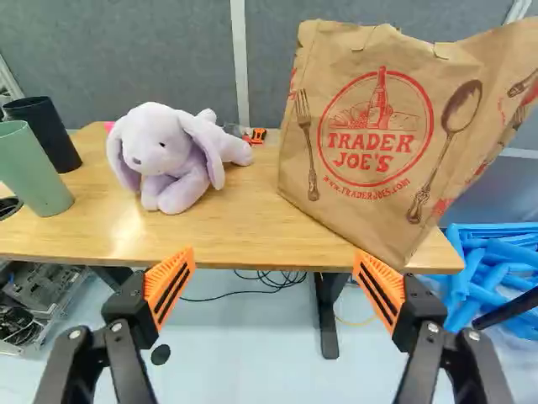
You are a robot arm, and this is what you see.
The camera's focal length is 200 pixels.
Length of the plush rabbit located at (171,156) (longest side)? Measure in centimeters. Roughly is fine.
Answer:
Estimated 27 centimeters.
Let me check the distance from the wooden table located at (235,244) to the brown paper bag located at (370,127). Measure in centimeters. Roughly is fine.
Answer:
approx 31 centimeters
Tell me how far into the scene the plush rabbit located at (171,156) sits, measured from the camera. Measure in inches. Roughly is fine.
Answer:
Looks like 14 inches.
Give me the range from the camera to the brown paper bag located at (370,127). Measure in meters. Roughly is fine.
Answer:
0.34 meters or so.
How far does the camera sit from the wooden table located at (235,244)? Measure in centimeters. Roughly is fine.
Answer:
That's 37 centimeters.
